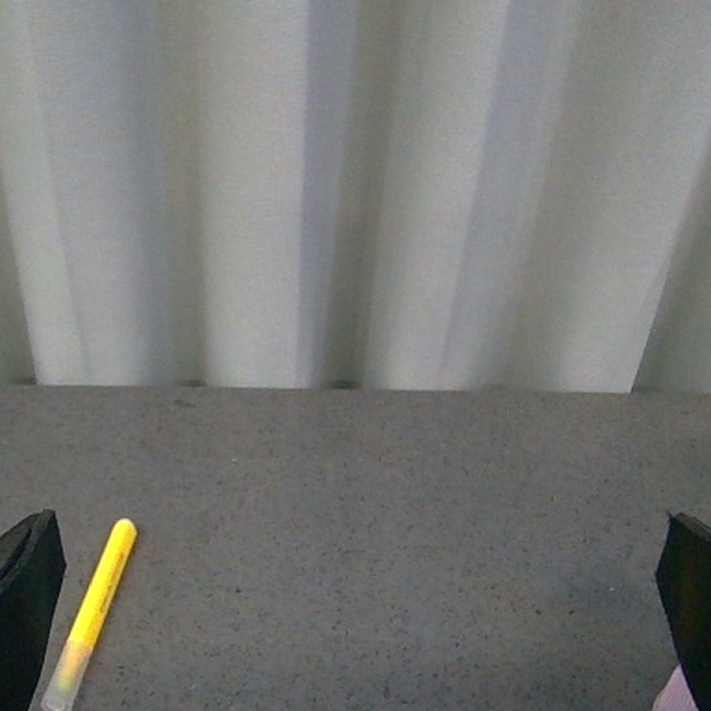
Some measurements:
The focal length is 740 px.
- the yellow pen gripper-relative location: 11.8 cm to the left, 24.7 cm down, 20.9 cm forward
